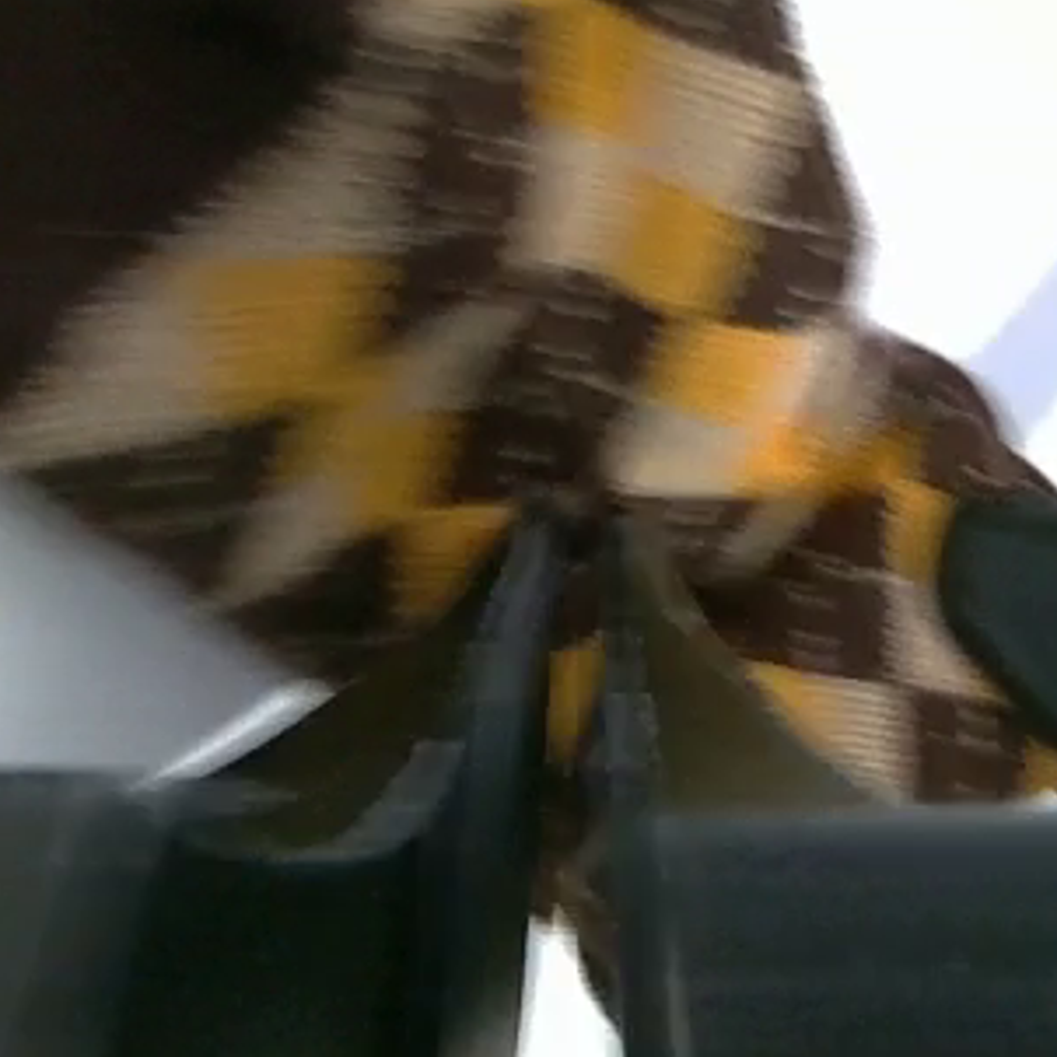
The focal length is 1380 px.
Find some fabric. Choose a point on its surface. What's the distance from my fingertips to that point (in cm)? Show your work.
Where the fingertips would meet: at (573, 543), depth ≈ 14.9 cm
Fabric: at (348, 180), depth ≈ 11.3 cm
Forward = object depth - fingertip depth = 11.3 - 14.9 = -3.6 cm
Right of the fingertips ≈ -1.7 cm
Down from the fingertips ≈ -3.4 cm
Straight-line distance = sqrt(forward^2 + right^2 + down^2) = sqrt((-3.6)^2 + (-1.7)^2 + (-3.4)^2) = 5.2 cm
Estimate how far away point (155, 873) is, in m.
0.041
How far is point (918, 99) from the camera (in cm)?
17.7
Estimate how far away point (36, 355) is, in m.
0.105
